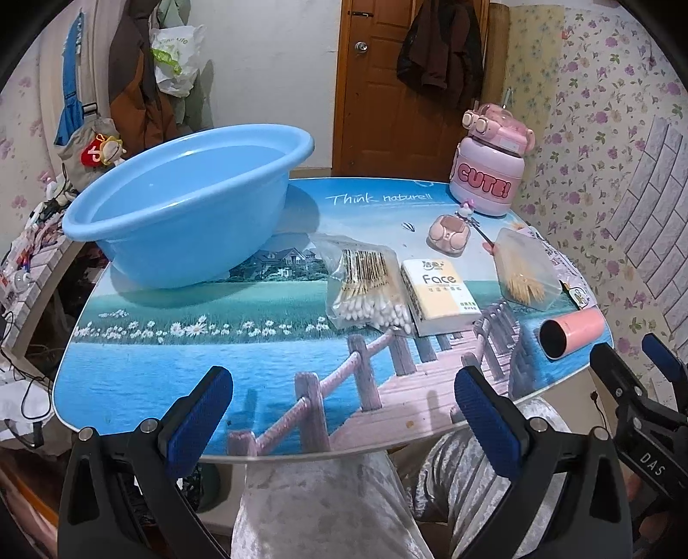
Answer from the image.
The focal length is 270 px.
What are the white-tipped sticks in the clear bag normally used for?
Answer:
They are cotton swabs, normally used for cleaning small areas or applying things like makeup or ointment.
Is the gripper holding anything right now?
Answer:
No, the gripper's jaws are open and empty.
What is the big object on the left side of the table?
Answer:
It is a light blue plastic basin.
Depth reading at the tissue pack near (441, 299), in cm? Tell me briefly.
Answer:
Somewhere near 17.8 centimeters.
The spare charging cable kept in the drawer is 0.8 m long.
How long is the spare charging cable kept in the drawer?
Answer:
The spare charging cable is 0.8 m long.
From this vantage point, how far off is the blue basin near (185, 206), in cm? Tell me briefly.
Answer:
The camera is 12.0 centimeters from the blue basin near (185, 206).
